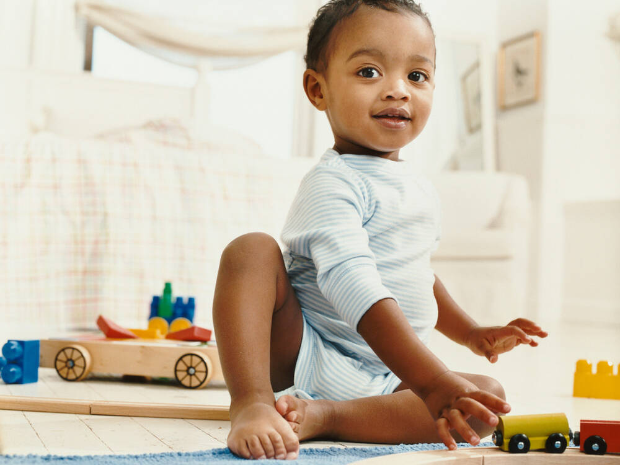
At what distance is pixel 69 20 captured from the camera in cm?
357

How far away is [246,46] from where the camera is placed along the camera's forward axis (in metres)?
3.64

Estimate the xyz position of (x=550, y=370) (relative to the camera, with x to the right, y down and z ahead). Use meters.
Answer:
(0.52, 0.30, 1.57)

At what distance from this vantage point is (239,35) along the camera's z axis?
3.68 m

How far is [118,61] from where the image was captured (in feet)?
12.1

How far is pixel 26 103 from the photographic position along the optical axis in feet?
11.2

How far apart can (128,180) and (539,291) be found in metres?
2.30

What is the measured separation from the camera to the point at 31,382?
1103 millimetres

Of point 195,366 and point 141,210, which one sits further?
point 141,210

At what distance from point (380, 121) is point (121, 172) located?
1.38 metres

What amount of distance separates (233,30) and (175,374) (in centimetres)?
284

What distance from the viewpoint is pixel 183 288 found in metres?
2.07

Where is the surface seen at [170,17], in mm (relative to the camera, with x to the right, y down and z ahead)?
(-684, -1058, 3580)

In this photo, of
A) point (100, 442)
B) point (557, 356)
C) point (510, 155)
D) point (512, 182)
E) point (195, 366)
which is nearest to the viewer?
point (100, 442)

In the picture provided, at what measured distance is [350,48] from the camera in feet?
2.70

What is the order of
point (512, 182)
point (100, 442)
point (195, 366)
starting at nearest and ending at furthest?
point (100, 442) < point (195, 366) < point (512, 182)

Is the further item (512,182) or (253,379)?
(512,182)

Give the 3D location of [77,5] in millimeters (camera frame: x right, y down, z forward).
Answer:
(-1131, -1104, 3553)

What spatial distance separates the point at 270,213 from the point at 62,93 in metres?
1.72

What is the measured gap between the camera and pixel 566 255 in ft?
11.9

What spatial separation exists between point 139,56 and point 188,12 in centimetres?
35

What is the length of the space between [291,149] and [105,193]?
6.54 feet
